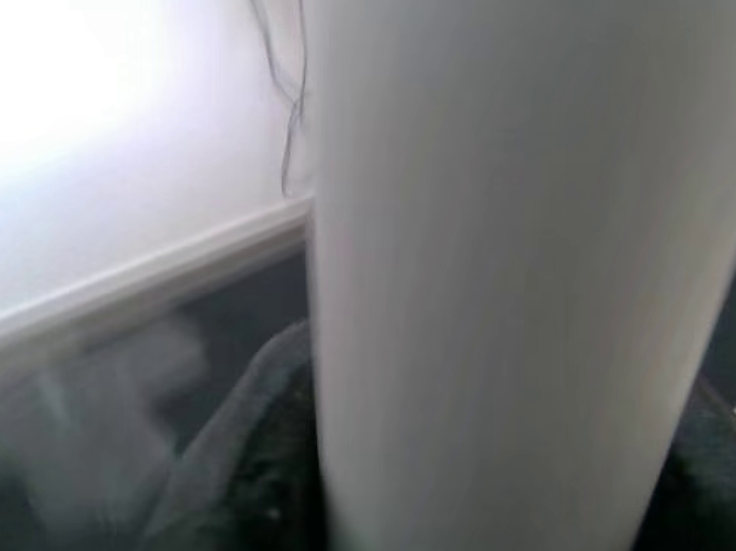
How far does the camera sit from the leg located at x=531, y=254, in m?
0.050 meters
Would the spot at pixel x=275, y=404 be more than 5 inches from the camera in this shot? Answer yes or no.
no
